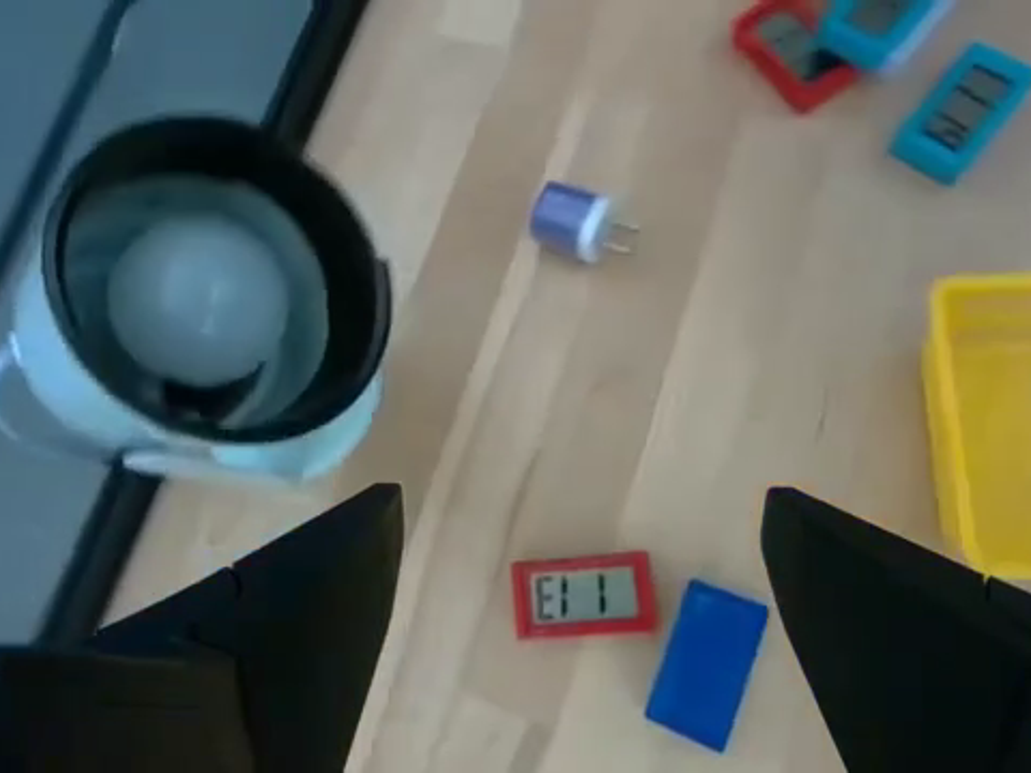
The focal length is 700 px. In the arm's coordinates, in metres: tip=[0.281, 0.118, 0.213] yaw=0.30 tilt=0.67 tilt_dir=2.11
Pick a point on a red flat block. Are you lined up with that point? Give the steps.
Red flat block: pixel (587, 598)
Going straight down, the gripper lands at: (629, 574)
Gap right in the picture ≈ -0.020 m
Gap up in the picture ≈ -0.010 m
Picture right, in the arm's axes = (cos(yaw), sin(yaw)) = (cos(0.30), sin(0.30)) = (0.955, 0.296)
Picture up, in the arm's axes = (-sin(yaw), cos(yaw)) = (-0.296, 0.955)
Move = gap right * picture right + gap up * picture up = -0.020 * (0.955, 0.296) + (-0.010) * (-0.296, 0.955) = (-0.016, -0.015) m
Target = tip + move = (0.281, 0.118) + (-0.016, -0.015) = (0.265, 0.103) m
Distance to move = sqrt((-0.016)^2 + (-0.015)^2) = 0.022 m
Lined up (within 0.02 m)? 0.022 >= 0.02, so no
